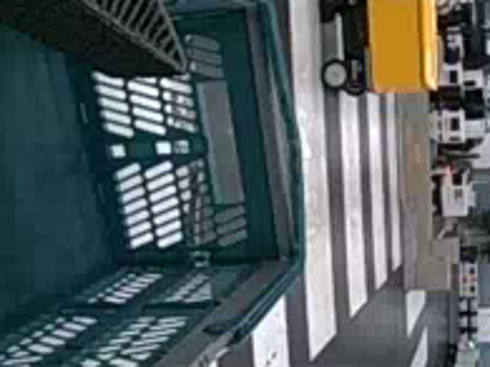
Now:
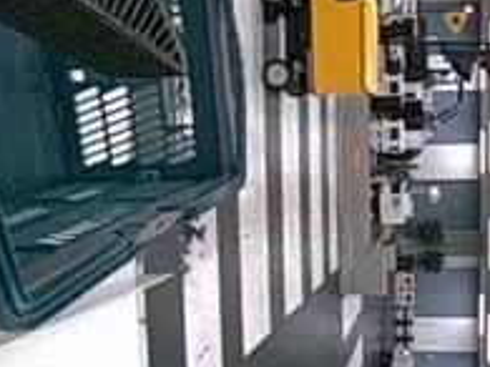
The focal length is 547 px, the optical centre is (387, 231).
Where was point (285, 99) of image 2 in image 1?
[344, 98]
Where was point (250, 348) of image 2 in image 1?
[315, 351]
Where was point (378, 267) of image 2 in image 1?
[441, 261]
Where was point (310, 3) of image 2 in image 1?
[366, 1]
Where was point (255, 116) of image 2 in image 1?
[314, 118]
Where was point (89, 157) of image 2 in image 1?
[133, 238]
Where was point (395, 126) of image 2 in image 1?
[456, 116]
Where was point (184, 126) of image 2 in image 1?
[235, 205]
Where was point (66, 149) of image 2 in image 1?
[109, 232]
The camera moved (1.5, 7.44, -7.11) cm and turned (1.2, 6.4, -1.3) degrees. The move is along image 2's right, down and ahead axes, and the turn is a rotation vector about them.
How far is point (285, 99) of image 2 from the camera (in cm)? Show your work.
In image 1: (344, 98)
Lens distortion: small
Corrected for the turn = (344, 98) rotated by (-1.2, -6.4, 1.3) degrees = (285, 107)
Disparity in y = 107 - 99 = 8 px, too small to triangulate
Depth by eye ~ 404.8 cm
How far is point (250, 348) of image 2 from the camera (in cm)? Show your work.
In image 1: (315, 351)
Lens distortion: small
Corrected for the turn = (315, 351) rotated by (-1.2, -6.4, 1.3) degrees = (248, 363)
Disparity in y = 363 - 348 = 15 px
Pixels from centre = 363 - 231 = 132 px
Depth = (focal length * move down - pixels from centre * move ahead) / disparity = (547 * 7.44 - 132 * (-7.11)) / 15 = (4069.68 - (-938.52)) / 15 = 5008.2 / 15 = 333.9 cm
